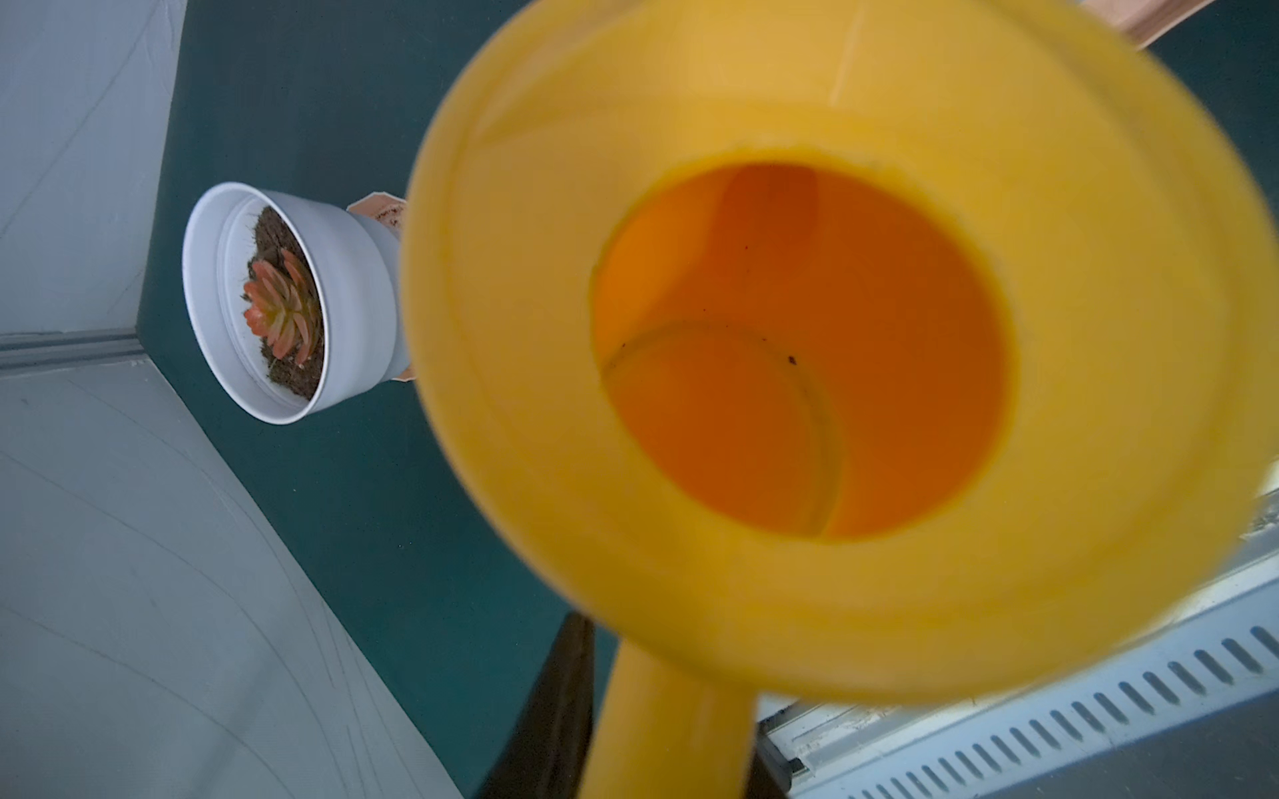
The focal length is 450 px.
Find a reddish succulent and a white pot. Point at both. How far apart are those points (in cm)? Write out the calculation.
Reddish succulent: at (282, 317), depth ≈ 26.5 cm
White pot: at (348, 245), depth ≈ 25.6 cm
Difference in the image plane ≈ 5.9 cm
Depth difference = 26.5 - 25.6 = 0.9 cm
Straight-line distance = sqrt(difference in the image plane^2 + depth difference^2) = sqrt(5.9^2 + 0.9^2) = 6.0 cm
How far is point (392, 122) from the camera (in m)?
0.344
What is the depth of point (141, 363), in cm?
59.6
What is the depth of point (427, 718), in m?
0.476
